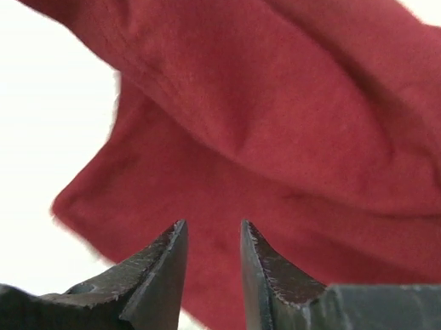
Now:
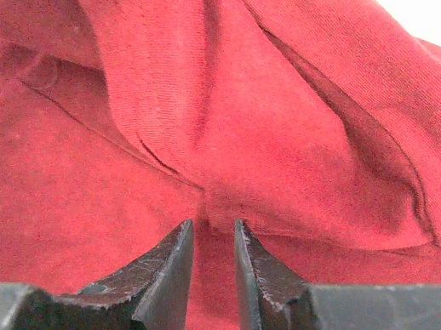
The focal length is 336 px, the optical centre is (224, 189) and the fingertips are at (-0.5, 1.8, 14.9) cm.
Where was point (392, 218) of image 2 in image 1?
[413, 189]
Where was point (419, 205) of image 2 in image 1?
[438, 174]
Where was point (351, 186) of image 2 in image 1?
[376, 161]
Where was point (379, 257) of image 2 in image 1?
[399, 225]
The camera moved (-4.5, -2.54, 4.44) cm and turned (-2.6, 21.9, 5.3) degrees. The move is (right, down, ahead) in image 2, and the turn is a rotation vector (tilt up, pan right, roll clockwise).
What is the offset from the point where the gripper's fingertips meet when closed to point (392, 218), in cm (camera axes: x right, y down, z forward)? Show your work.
Match in image 1: (413, 189)
Lens distortion: small
Corrected for the turn = (413, 189) rotated by (2.6, -21.9, -5.3) degrees = (267, 165)
Disparity in x = 267 - 392 = -125 px
Pixels from centre = 267 - 224 = 43 px
Depth = (focal length * move right - pixels from centre * move ahead) / disparity = (336 * (-4.5) - 43 * 4.44) / (-125) = (-1512 - 190.92) / (-125) = -1702.92 / (-125) = 13.6 cm
Right of the camera = (x - centre x) * depth / focal length = (392 - 224) * 13.6 / 336 = 6.8 cm
Down from the camera = (y - centre y) * depth / focal length = (218 - 189) * 13.6 / 336 = 1.2 cm
From the fingertips = (right, down, depth) - fingertips = (6.8, 1.2, 13.6) - (-0.5, 1.8, 14.9) = (7.3, -0.6, -1.3) cm
Between the fingers? no
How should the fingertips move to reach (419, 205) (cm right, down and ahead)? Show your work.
Match in image 1: (438, 174)
Lens distortion: small
Corrected for the turn = (438, 174) rotated by (2.6, -21.9, -5.3) degrees = (285, 150)
Disparity in x = 285 - 419 = -134 px
Pixels from centre = 285 - 224 = 61 px
Depth = (focal length * move right - pixels from centre * move ahead) / disparity = (336 * (-4.5) - 61 * 4.44) / (-134) = (-1512 - 270.84) / (-134) = -1782.84 / (-134) = 13.3 cm
Right of the camera = (x - centre x) * depth / focal length = (419 - 224) * 13.3 / 336 = 7.7 cm
Down from the camera = (y - centre y) * depth / focal length = (205 - 189) * 13.3 / 336 = 0.6 cm
From the fingertips = (right, down, depth) - fingertips = (7.7, 0.6, 13.3) - (-0.5, 1.8, 14.9) = (8.2, -1.2, -1.6) cm
Between the fingers? no
